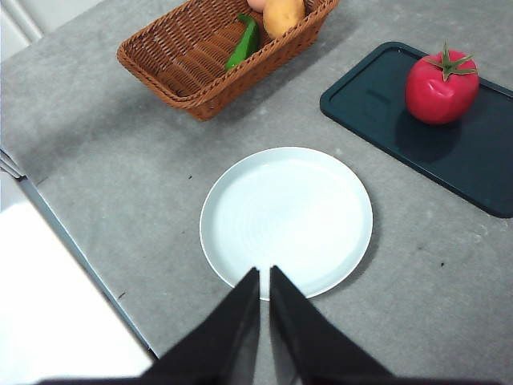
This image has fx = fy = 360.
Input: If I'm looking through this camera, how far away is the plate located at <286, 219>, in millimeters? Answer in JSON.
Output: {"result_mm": 403}
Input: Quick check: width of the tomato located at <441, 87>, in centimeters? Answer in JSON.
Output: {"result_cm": 7.5}
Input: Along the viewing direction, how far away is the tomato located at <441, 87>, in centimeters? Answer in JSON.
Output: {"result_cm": 38.6}
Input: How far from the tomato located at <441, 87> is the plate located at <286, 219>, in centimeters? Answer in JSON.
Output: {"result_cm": 21.6}
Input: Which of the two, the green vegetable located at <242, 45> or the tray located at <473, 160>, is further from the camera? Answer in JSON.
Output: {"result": "green vegetable"}
